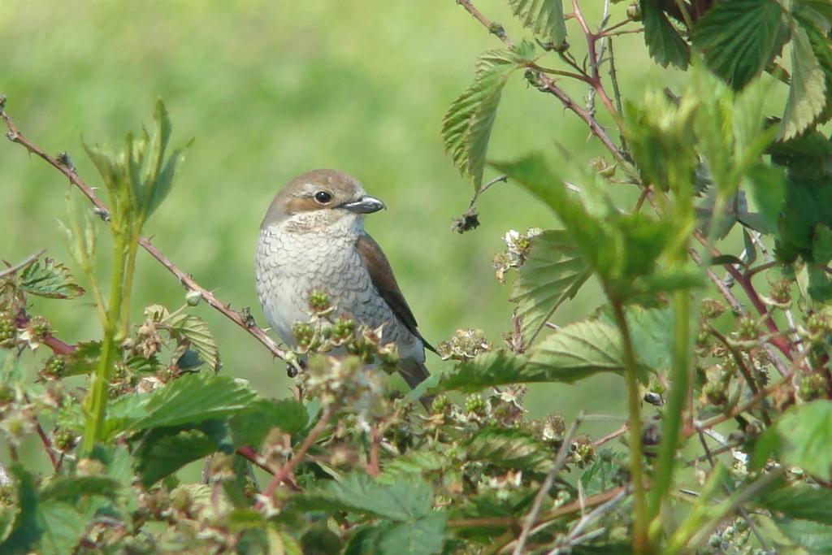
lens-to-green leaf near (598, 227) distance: 519 millimeters
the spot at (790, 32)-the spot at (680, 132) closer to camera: The spot at (680, 132)
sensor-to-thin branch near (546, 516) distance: 565 millimeters
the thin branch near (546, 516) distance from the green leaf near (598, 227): 97 millimeters
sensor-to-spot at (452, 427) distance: 623 millimeters
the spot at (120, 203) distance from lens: 559 millimeters
